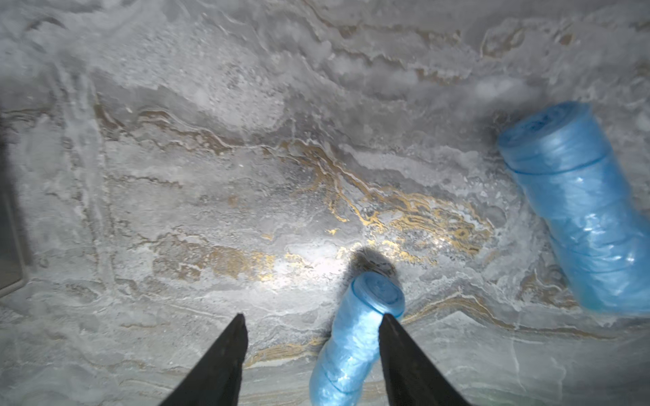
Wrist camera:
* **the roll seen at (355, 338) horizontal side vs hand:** right
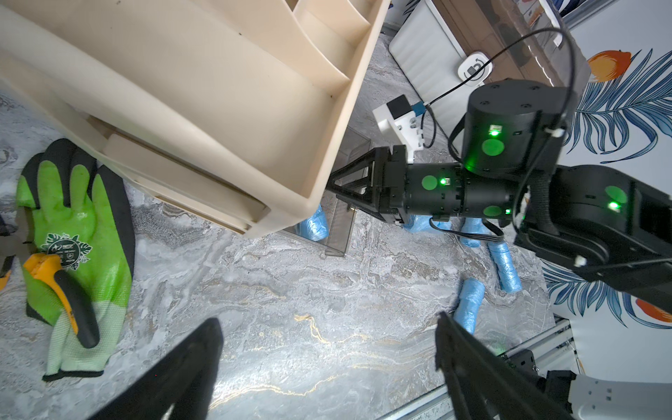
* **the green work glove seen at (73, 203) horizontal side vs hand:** left
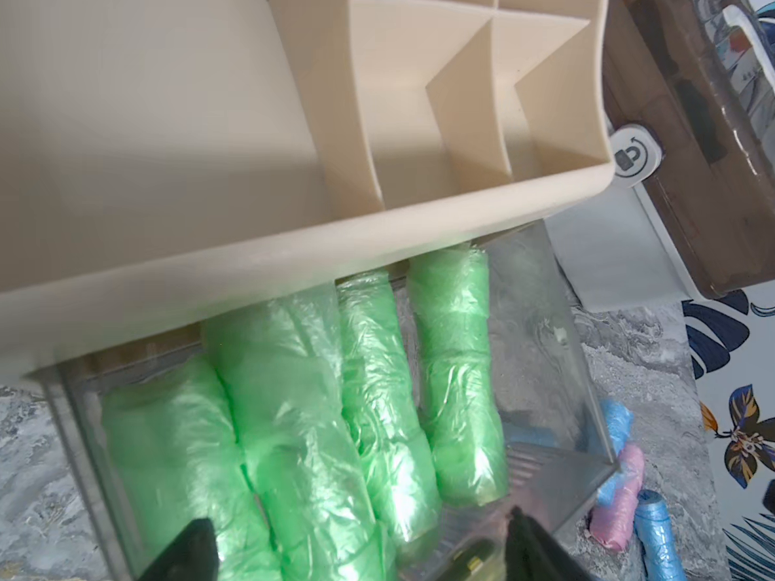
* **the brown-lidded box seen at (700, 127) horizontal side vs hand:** right
